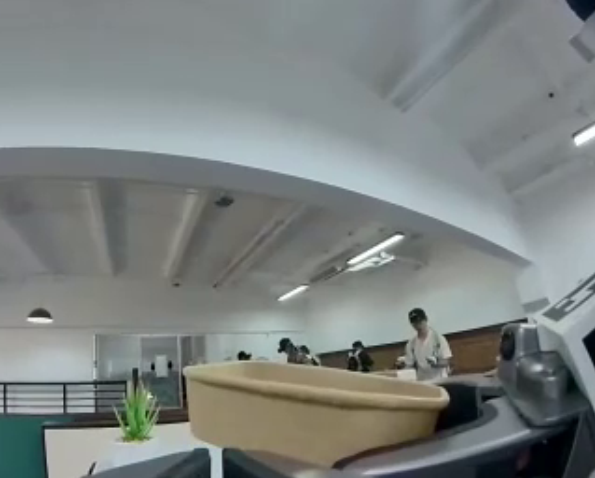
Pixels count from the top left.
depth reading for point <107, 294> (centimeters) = 471
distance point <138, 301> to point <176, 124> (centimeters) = 480
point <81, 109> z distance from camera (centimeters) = 113
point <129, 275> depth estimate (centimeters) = 503
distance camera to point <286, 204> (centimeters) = 423
